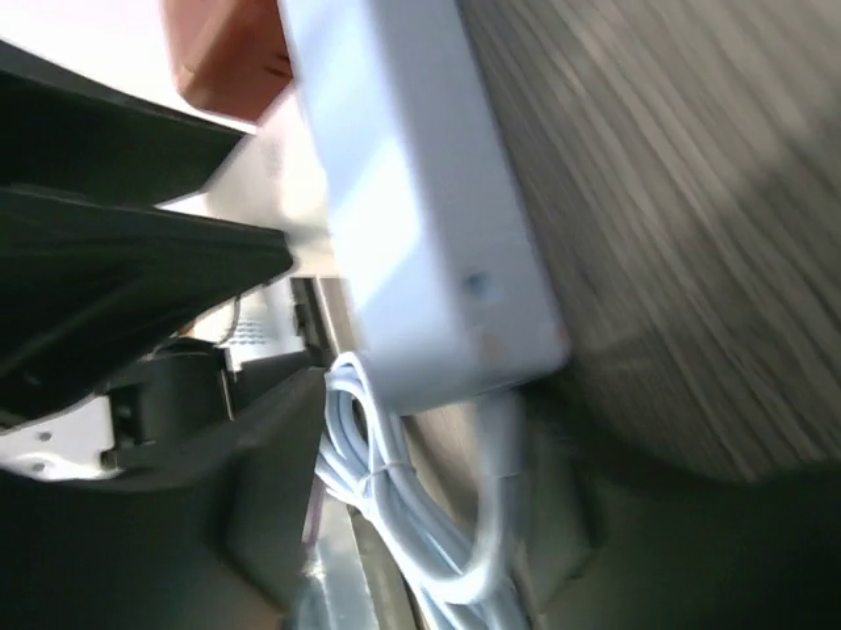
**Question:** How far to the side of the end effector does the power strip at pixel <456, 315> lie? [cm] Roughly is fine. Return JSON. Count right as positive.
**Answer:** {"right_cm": 1}

